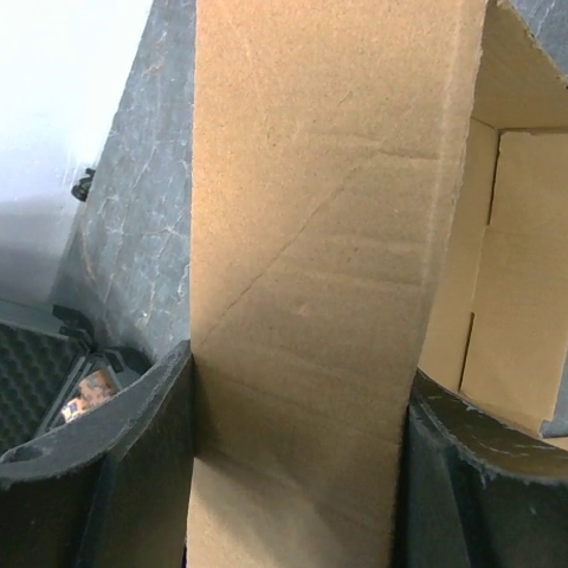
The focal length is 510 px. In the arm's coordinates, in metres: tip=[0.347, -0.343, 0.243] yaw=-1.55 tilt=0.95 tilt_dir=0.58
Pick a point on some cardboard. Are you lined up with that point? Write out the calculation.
Cardboard: at (343, 148)
Where the gripper would land if lowered vertically: (499, 279)
Gap right in the picture ≈ 0.036 m (measured parallel to the ground, though from here the point appears left of the landing spot)
Gap up in the picture ≈ 0.050 m
Picture right, in the arm's axes = (cos(yaw), sin(yaw)) = (cos(-1.55), sin(-1.55)) = (0.021, -1.000)
Picture up, in the arm's axes = (-sin(yaw), cos(yaw)) = (1.000, 0.021)
Move = gap right × picture right + gap up × picture up = 0.036 × (0.021, -1.000) + 0.050 × (1.000, 0.021) = (0.051, -0.035) m
New position = tip + move = (0.347, -0.343) + (0.051, -0.035) = (0.398, -0.378) m
Distance to move = √(0.051² + (-0.035)²) = 0.062 m
Lined up (within 0.02 m)? 0.062 ≥ 0.02, so no
